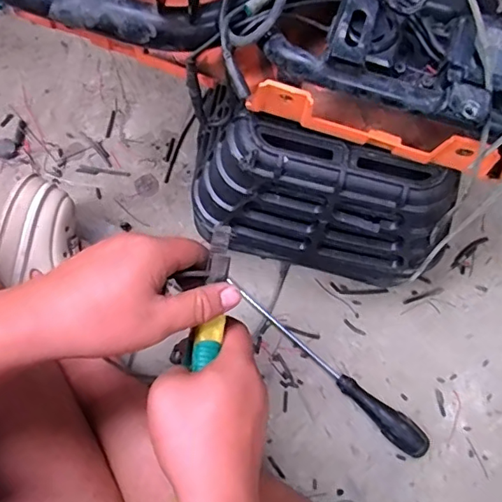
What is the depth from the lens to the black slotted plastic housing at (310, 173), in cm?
49.7
